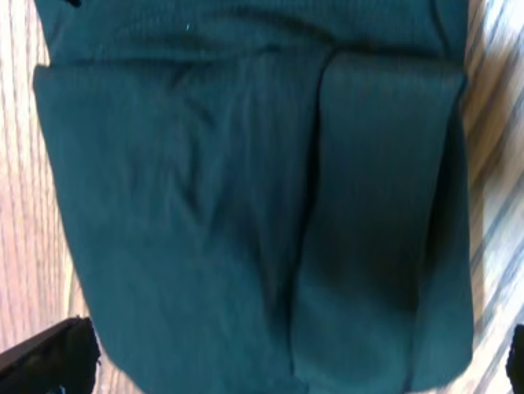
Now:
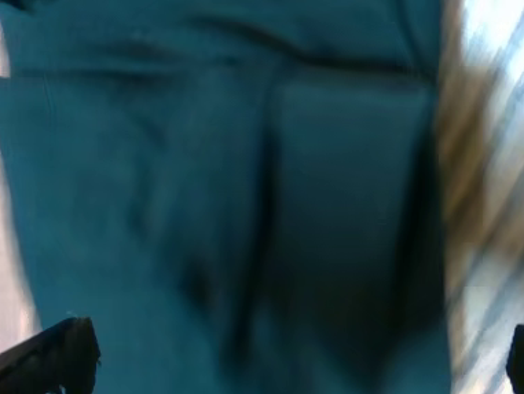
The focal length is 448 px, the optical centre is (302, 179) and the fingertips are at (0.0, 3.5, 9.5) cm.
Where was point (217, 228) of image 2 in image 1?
[266, 203]
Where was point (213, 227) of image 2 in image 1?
[263, 203]
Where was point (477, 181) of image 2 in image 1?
[497, 153]
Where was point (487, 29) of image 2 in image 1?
[507, 16]
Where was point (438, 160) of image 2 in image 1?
[461, 134]
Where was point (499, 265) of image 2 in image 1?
[516, 228]
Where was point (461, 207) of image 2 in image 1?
[482, 175]
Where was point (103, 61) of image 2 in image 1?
[152, 50]
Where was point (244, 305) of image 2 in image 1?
[289, 271]
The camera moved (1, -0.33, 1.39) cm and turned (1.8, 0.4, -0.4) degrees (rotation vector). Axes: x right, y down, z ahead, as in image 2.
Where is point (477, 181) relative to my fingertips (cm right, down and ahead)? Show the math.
In image 1: (497, 153)
Lens distortion: small
With the camera's turn undone = (497, 153) rotated by (-1.8, -0.4, 0.4) degrees = (493, 169)
Shift in x = 493 - 477 = 16 px
Pixels from centre = 493 - 302 = 191 px
Depth = (focal length * move right - pixels from centre * move ahead) / shift = (448 * 1 - 191 * 1.39) / 16 = (448 - 265.49) / 16 = 182.51 / 16 = 11.4 cm
Right of the camera = (x - centre x) * depth / focal length = (477 - 302) * 11.4 / 448 = 4.5 cm
Down from the camera = (y - centre y) * depth / focal length = (181 - 179) * 11.4 / 448 = 0.1 cm
From the fingertips = (right, down, depth) - fingertips = (4.5, 0.1, 11.4) - (0.0, 3.5, 9.5) = (4.5, -3.4, 1.9) cm
Would closing now pinch that exact spot? no
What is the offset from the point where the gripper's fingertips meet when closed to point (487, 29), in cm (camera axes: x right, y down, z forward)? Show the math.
In image 1: (507, 16)
Lens distortion: small
With the camera's turn undone = (507, 16) rotated by (-1.8, -0.4, 0.4) degrees = (502, 34)
Shift in x = 502 - 487 = 15 px
Pixels from centre = 502 - 302 = 200 px
Depth = (focal length * move right - pixels from centre * move ahead) / shift = (448 * 1 - 200 * 1.39) / 15 = (448 - 278) / 15 = 170 / 15 = 11.3 cm
Right of the camera = (x - centre x) * depth / focal length = (487 - 302) * 11.3 / 448 = 4.7 cm
Down from the camera = (y - centre y) * depth / focal length = (29 - 179) * 11.3 / 448 = -3.8 cm
From the fingertips = (right, down, depth) - fingertips = (4.7, -3.8, 11.3) - (0.0, 3.5, 9.5) = (4.7, -7.3, 1.8) cm
Would closing now pinch that exact spot? no
